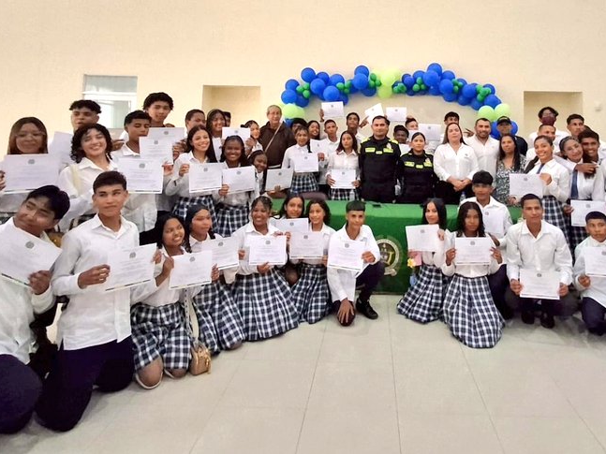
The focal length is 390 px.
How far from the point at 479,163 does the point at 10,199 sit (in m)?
3.98

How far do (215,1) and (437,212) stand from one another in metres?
5.83

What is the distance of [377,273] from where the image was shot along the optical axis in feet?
10.4

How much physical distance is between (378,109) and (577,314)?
10.7 ft

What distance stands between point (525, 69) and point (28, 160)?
674 centimetres

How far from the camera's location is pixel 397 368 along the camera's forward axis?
231 cm

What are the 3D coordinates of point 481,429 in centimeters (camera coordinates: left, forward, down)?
(-83, 167, 94)

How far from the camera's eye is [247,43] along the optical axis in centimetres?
675

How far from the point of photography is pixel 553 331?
2723 mm

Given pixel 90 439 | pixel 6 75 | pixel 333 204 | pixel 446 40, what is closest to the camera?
pixel 90 439

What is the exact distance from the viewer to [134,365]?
232 cm

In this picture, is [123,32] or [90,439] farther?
[123,32]

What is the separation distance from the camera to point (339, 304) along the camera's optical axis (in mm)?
3104

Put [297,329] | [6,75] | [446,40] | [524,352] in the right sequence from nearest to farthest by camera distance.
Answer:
[524,352] → [297,329] → [446,40] → [6,75]

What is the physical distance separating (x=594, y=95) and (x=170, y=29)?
721 cm

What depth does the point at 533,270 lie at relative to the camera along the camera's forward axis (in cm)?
253

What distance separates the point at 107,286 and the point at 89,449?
69 centimetres

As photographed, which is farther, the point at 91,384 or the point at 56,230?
the point at 56,230

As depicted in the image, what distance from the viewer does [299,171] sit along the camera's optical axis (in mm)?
4244

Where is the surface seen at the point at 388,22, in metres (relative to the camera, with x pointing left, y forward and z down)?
(-1.47, 6.33, -3.44)

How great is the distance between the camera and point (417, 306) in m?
3.08

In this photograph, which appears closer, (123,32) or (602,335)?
(602,335)

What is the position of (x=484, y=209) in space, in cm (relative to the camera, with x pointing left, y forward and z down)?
(-161, 317, -16)
